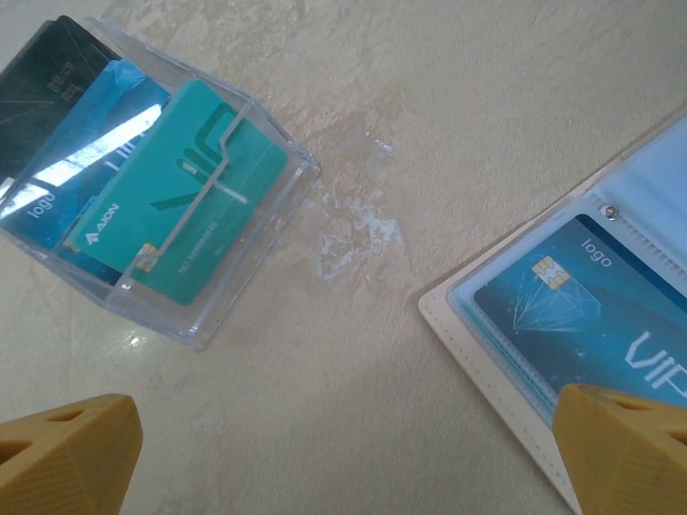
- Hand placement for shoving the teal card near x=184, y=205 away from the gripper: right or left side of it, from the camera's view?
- Right.
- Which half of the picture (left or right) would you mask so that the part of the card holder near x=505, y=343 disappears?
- Right.
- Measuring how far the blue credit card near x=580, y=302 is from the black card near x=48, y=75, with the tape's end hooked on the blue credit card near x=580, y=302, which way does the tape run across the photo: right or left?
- Left.
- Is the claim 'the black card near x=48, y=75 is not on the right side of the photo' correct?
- Yes.
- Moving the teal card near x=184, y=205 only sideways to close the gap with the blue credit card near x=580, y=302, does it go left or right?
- Right.
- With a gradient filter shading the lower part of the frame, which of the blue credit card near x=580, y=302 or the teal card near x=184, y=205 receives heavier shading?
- The blue credit card.
